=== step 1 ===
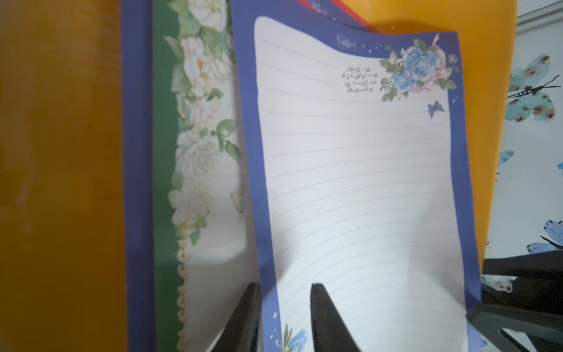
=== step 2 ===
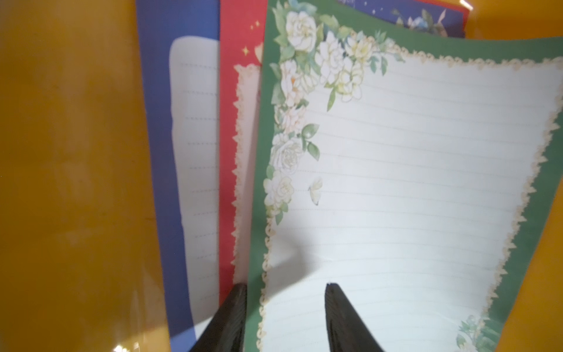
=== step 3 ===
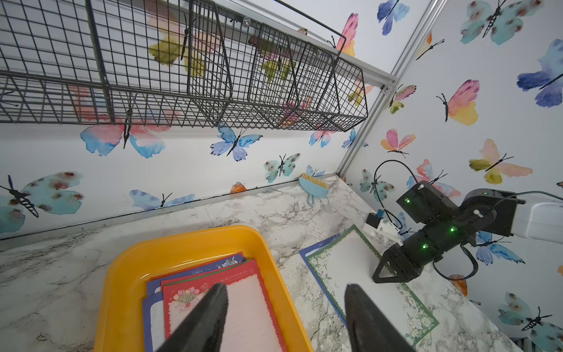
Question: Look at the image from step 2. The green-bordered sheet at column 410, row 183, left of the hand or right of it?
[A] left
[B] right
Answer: [B]

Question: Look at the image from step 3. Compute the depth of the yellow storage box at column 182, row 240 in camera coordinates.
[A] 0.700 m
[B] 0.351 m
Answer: [B]

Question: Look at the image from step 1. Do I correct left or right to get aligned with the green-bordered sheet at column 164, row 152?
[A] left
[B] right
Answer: [A]

